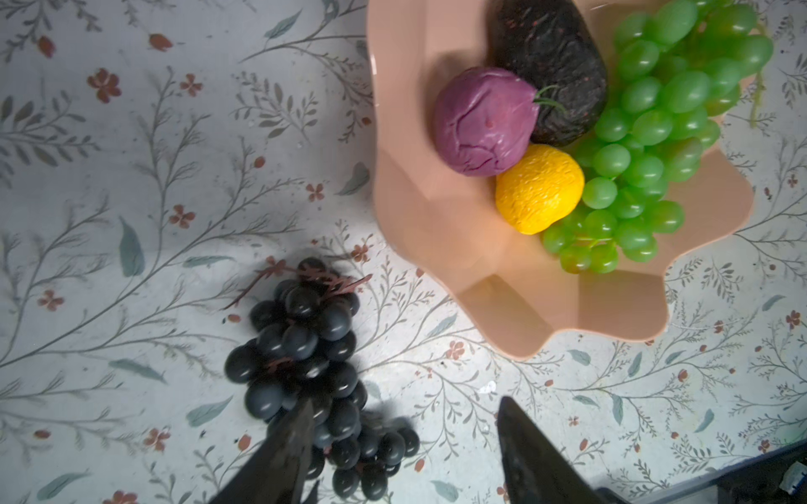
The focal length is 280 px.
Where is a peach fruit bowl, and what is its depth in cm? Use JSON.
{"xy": [522, 300], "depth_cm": 18.0}
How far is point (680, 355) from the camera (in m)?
0.269
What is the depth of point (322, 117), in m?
0.190
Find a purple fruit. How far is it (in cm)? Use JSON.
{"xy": [486, 111], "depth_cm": 14.5}
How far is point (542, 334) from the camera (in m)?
0.170
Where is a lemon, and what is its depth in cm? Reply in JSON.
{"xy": [539, 190], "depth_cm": 16.8}
